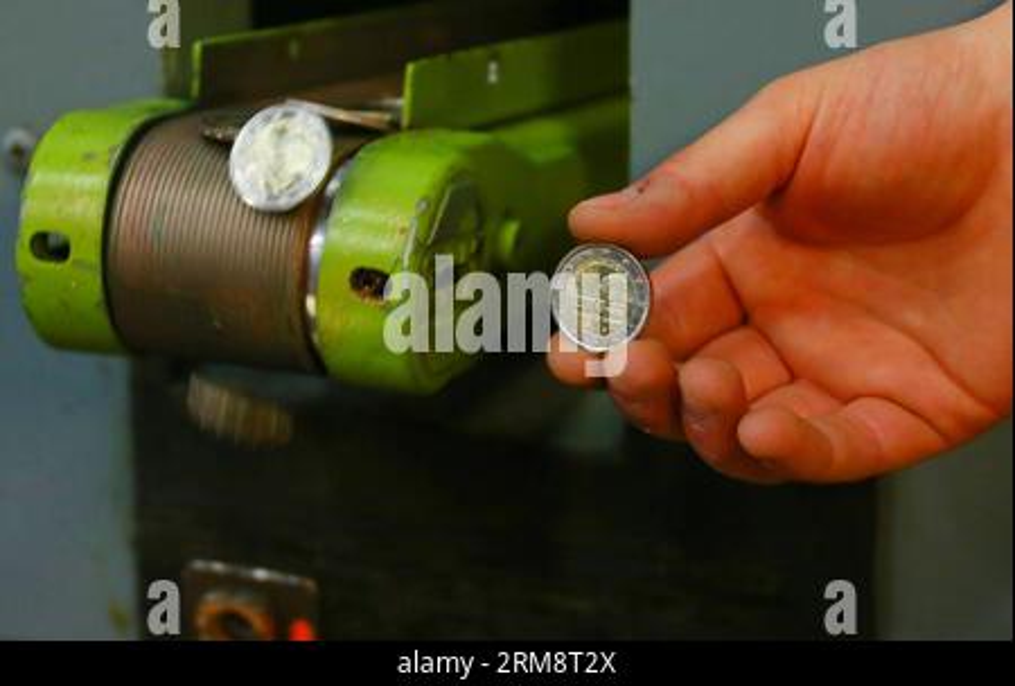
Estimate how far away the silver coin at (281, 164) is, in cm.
61.2
